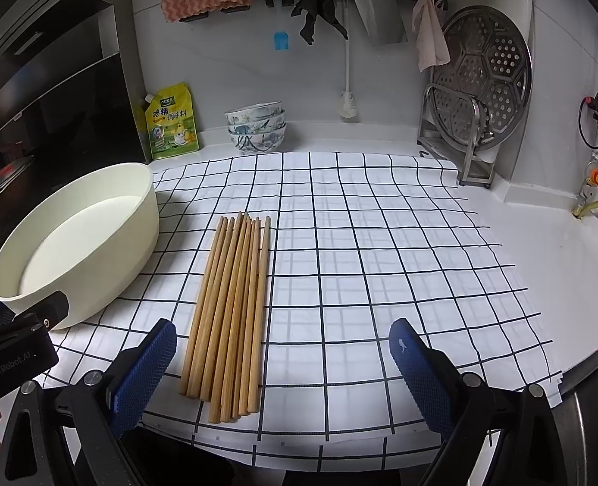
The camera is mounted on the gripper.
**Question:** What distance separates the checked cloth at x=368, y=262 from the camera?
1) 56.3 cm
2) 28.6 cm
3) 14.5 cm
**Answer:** 2

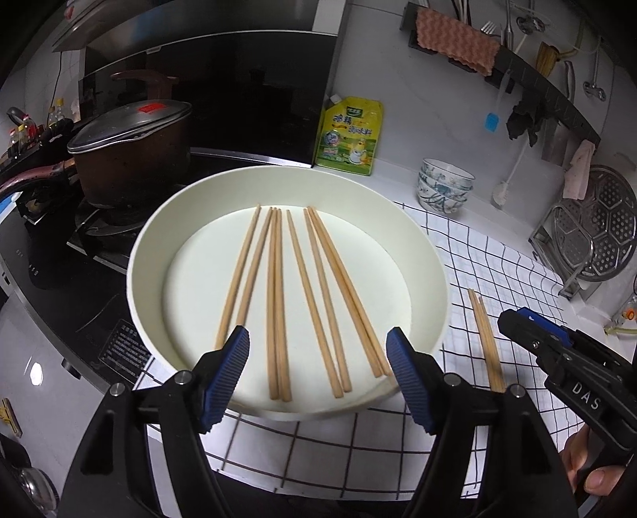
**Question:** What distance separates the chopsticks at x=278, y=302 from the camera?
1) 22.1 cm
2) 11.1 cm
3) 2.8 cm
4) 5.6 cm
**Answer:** 1

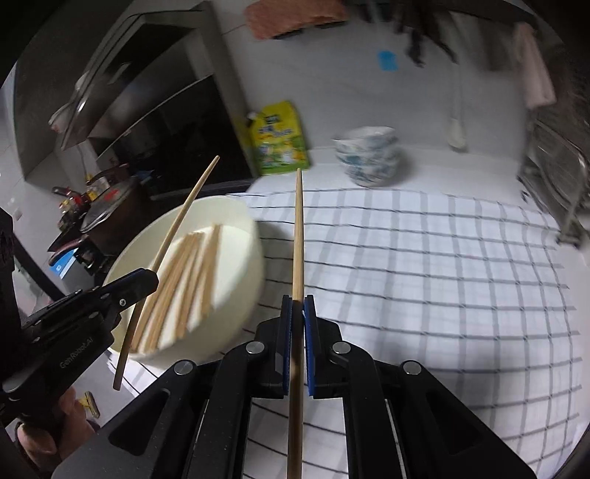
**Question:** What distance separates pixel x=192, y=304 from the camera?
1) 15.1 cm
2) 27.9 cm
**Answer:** 2

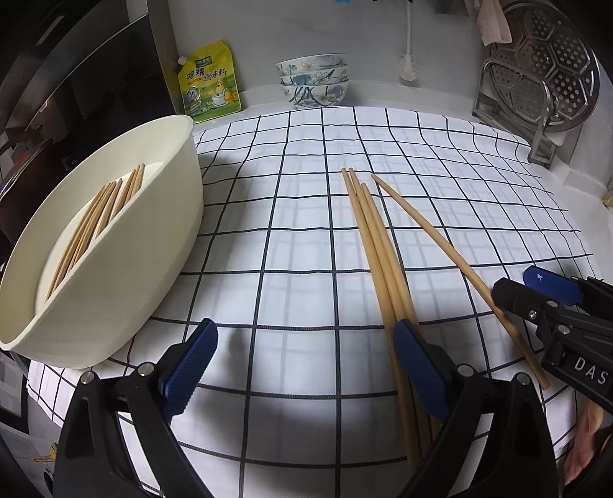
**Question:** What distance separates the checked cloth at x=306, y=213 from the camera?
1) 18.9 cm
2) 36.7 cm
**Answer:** 1

